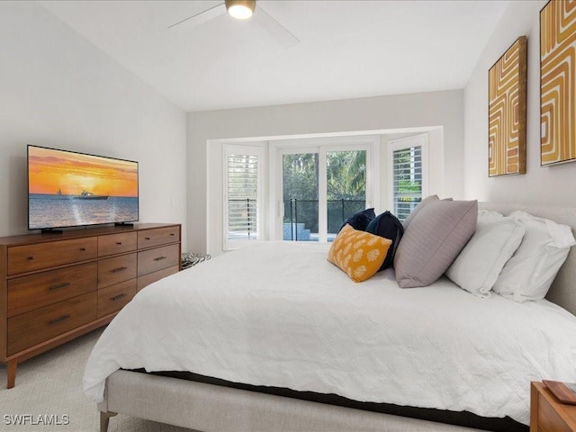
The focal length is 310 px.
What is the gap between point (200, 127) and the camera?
15.3 ft

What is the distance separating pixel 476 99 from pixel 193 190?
3.73 m

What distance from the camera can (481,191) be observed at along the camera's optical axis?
9.66ft

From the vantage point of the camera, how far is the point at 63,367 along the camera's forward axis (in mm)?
2188

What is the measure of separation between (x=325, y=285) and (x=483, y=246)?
2.41 feet

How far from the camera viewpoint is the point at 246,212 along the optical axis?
514 cm

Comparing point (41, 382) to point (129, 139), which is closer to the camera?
point (41, 382)

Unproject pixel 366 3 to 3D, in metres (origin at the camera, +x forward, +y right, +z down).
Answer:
(2.41, 0.61, -1.64)

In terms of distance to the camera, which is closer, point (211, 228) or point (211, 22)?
point (211, 22)

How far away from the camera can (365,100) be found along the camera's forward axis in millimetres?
3990

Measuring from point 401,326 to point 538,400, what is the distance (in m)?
0.41

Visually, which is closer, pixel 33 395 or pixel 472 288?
pixel 472 288

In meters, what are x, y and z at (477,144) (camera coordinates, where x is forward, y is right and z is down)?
(3.05, 1.84, -0.70)

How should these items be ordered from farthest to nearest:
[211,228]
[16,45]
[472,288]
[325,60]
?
[211,228]
[325,60]
[16,45]
[472,288]

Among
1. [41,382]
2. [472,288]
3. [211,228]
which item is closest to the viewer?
[472,288]

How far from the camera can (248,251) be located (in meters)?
2.43

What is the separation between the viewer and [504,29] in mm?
2311

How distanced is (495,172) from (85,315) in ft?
11.0

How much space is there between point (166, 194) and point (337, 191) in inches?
103

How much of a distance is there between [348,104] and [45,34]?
3.16 m

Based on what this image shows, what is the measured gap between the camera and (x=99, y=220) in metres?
2.96

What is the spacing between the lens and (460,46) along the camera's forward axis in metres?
2.89

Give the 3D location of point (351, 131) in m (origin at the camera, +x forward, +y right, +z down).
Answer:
(4.07, 0.83, -1.09)
